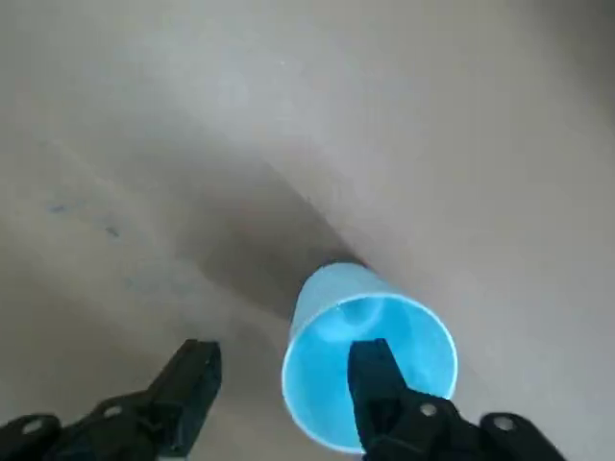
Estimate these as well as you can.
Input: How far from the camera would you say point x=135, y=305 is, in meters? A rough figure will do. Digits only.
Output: 0.23
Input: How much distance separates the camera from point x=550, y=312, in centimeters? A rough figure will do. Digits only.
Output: 25
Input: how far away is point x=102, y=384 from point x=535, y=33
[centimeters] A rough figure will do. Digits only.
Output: 35
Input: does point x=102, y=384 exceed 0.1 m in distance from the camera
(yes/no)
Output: Yes.
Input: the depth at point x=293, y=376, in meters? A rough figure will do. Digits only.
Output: 0.17
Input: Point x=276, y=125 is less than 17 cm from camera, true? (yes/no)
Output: No.
